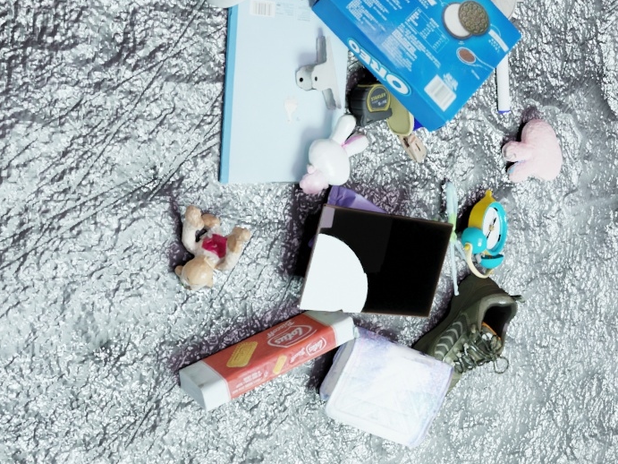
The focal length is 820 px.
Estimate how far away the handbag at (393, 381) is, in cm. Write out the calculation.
Edges: (331, 366), (438, 411)
True size ≈ 16.4 cm
Size in the image = √((438 - 331)² + (411 - 366)²) = 116 px
Depth = focal length · true size / size in the image = 820 · 16.4 / 116 = 115.9 cm
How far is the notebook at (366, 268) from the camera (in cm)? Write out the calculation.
Edges: (307, 258), (440, 278)
True size ≈ 18.4 cm
Size in the image = √((440 - 307)² + (278 - 258)²) = 134 px
Depth = focal length · true size / size in the image = 820 · 18.4 / 134 = 112.6 cm
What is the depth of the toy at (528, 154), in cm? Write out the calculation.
Edges: (536, 118), (536, 178)
True size ≈ 10.0 cm
Size in the image = 178 - 118 = 60 px
Depth = focal length · true size / size in the image = 820 · 10.0 / 60 = 136.7 cm
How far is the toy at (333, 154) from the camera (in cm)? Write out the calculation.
Edges: (354, 116), (308, 194)
True size ≈ 12.2 cm
Size in the image = √((354 - 308)² + (194 - 116)²) = 91 px
Depth = focal length · true size / size in the image = 820 · 12.2 / 91 = 109.9 cm
